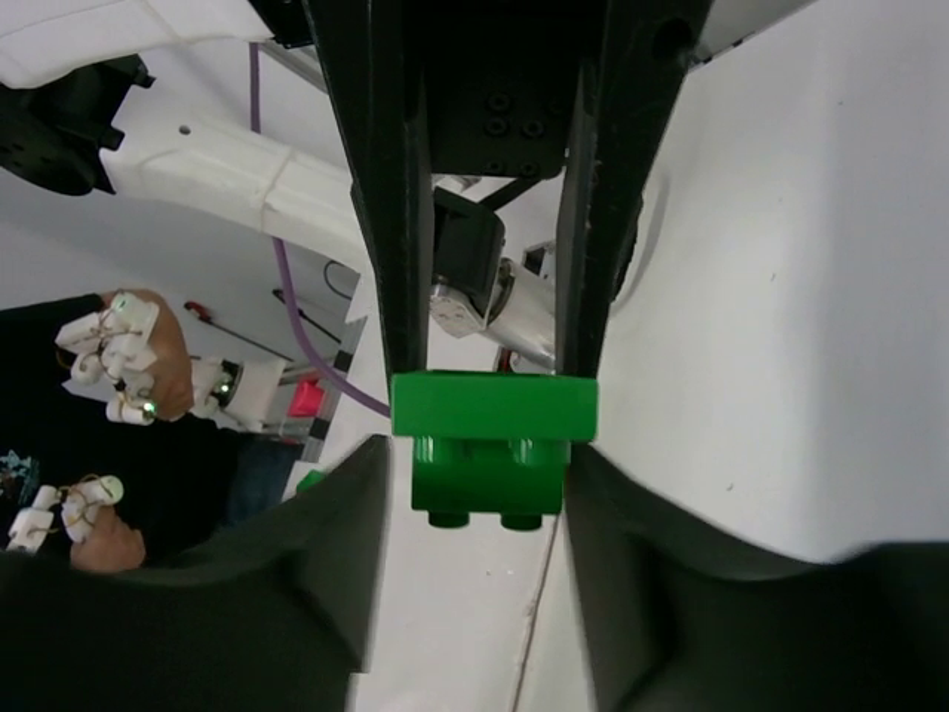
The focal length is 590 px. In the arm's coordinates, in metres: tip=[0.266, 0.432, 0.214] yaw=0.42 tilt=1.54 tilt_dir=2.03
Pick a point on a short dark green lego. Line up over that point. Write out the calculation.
Short dark green lego: pixel (493, 433)
Where the gripper would land: (850, 604)
Gap right in the image ≈ 0.041 m, ignoring height (the point only appears left of the landing spot because of the viewpoint)
Gap up in the image ≈ -0.027 m, ignoring height (the point only appears above the landing spot because of the viewpoint)
Image right, in the arm's axes = (cos(yaw), sin(yaw)) = (cos(0.42), sin(0.42)) = (0.913, 0.408)
Image up, in the arm's axes = (-sin(yaw), cos(yaw)) = (-0.408, 0.913)
Move = gap right * image right + gap up * image up = 0.041 * (0.913, 0.408) + (-0.027) * (-0.408, 0.913) = (0.048, -0.008) m
Target = tip + move = (0.266, 0.432) + (0.048, -0.008) = (0.314, 0.424) m
Distance to move = sqrt(0.048^2 + (-0.008)^2) = 0.049 m
Lined up to begin with (within 0.02 m)? 0.049 >= 0.02, so no
